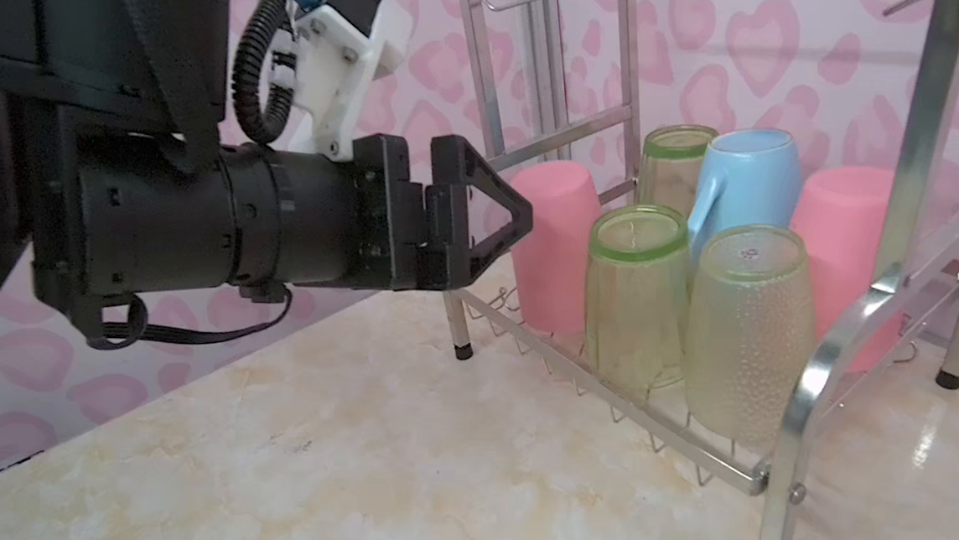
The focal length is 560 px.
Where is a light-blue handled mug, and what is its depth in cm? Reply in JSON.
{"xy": [753, 177], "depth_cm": 38.3}
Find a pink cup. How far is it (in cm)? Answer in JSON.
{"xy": [557, 184], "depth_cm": 39.1}
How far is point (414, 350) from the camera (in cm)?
53.6
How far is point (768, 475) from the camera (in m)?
0.271
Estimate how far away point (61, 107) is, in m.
0.176
